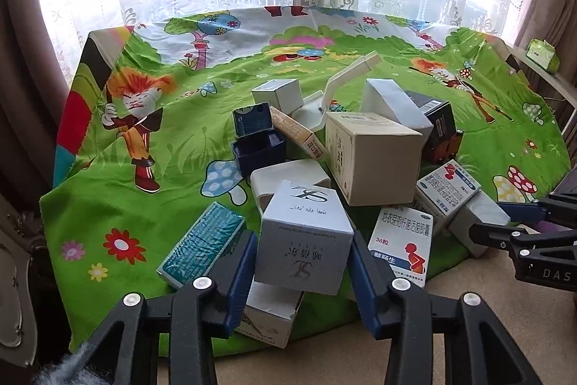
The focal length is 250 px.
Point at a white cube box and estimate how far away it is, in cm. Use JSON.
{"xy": [305, 229], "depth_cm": 10.3}
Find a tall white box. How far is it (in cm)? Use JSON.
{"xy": [269, 313], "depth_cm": 10.9}
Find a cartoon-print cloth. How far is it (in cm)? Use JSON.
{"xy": [144, 156], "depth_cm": 23.5}
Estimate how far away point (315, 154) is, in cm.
22.0
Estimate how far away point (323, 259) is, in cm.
10.3
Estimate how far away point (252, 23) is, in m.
0.504
